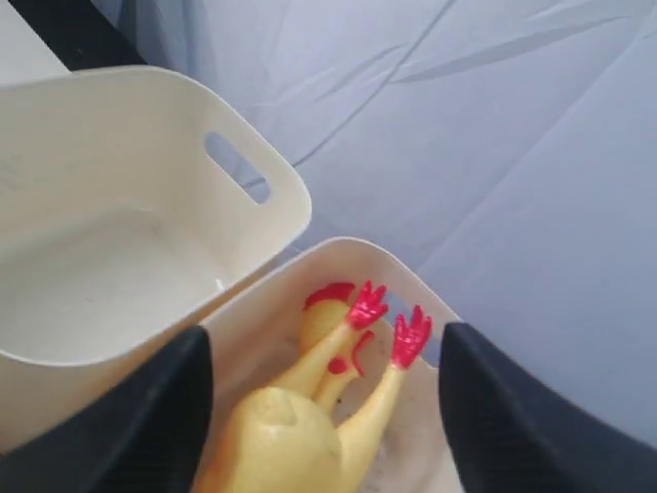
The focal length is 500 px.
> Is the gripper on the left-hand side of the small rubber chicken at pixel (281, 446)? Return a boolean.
false
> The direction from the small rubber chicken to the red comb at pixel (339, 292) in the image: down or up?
up
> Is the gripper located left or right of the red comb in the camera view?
left
